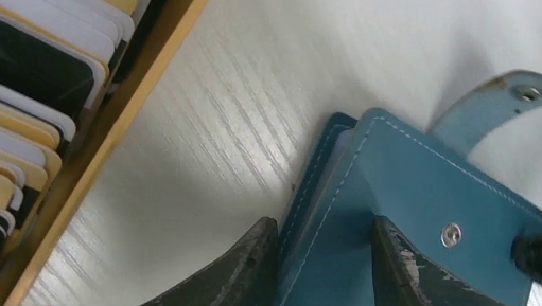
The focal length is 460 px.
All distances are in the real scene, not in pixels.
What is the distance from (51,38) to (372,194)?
9.6cm

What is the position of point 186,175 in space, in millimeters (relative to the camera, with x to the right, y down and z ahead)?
(-25, 7, 145)

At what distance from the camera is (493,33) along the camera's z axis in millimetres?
177

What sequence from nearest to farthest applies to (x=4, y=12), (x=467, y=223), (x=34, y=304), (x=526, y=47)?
1. (x=4, y=12)
2. (x=34, y=304)
3. (x=467, y=223)
4. (x=526, y=47)

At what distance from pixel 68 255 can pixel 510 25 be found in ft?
0.593

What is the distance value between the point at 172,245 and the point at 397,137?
0.257 feet

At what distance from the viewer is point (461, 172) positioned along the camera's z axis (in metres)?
0.154

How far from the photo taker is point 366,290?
0.479 ft

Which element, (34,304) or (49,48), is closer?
(49,48)

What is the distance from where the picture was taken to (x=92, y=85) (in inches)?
4.43

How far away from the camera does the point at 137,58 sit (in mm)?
121

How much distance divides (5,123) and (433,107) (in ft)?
0.445

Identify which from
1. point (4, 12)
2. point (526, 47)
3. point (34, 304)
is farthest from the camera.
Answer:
point (526, 47)

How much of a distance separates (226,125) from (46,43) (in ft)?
0.181

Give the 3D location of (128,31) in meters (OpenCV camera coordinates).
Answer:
(-0.034, -0.029, 0.117)

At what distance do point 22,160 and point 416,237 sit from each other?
0.114m

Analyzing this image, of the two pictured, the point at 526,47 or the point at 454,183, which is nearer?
the point at 454,183

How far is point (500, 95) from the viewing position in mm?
171

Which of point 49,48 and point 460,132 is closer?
point 49,48

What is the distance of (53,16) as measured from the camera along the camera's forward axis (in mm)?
111

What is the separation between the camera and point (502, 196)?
161 millimetres

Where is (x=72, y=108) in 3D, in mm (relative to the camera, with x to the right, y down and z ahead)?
(-44, -10, 109)

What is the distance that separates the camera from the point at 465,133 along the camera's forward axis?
0.173 metres
